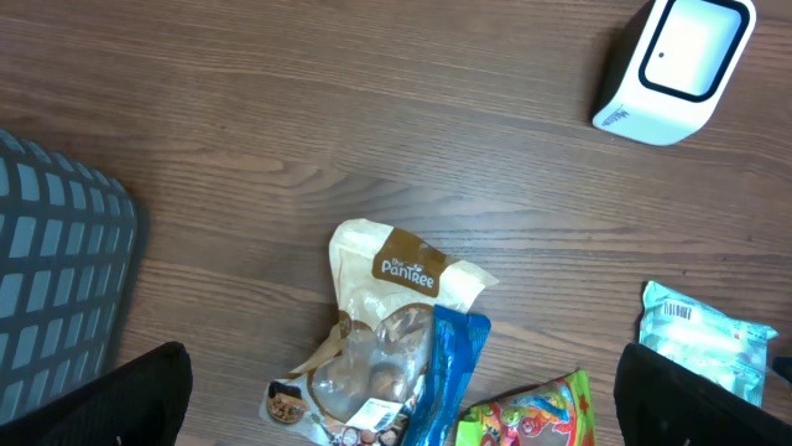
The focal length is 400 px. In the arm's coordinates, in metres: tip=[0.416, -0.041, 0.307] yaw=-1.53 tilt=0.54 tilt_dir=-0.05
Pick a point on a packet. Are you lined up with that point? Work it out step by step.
Packet: pixel (699, 333)
Spot straight below the gripper: (380, 287)
Gap right in the picture ≈ 0.314 m
Gap up in the picture ≈ -0.046 m
Picture right, in the arm's axes = (cos(yaw), sin(yaw)) = (cos(-1.53), sin(-1.53)) = (0.041, -0.999)
Picture up, in the arm's axes = (-sin(yaw), cos(yaw)) = (0.999, 0.041)
Move = gap right · picture right + gap up · picture up = 0.314 · (0.041, -0.999) + (-0.046) · (0.999, 0.041) = (-0.033, -0.316) m
New position = tip + move = (0.416, -0.041) + (-0.033, -0.316) = (0.383, -0.357) m
Length of the move = √((-0.033)² + (-0.316)²) = 0.318 m
Lined up (within 0.02 m)? 0.318 ≥ 0.02, so no
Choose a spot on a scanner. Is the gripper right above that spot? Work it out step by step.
Scanner: pixel (675, 62)
Spot straight below the gripper: (380, 287)
Gap right in the picture ≈ 0.261 m
Gap up in the picture ≈ 0.203 m
Picture right, in the arm's axes = (cos(yaw), sin(yaw)) = (cos(-1.53), sin(-1.53)) = (0.041, -0.999)
Picture up, in the arm's axes = (-sin(yaw), cos(yaw)) = (0.999, 0.041)
Move = gap right · picture right + gap up · picture up = 0.261 · (0.041, -0.999) + 0.203 · (0.999, 0.041) = (0.213, -0.252) m
New position = tip + move = (0.416, -0.041) + (0.213, -0.252) = (0.629, -0.293) m
Length of the move = √(0.213² + (-0.252)²) = 0.330 m
Lined up (within 0.02 m)? 0.330 ≥ 0.02, so no
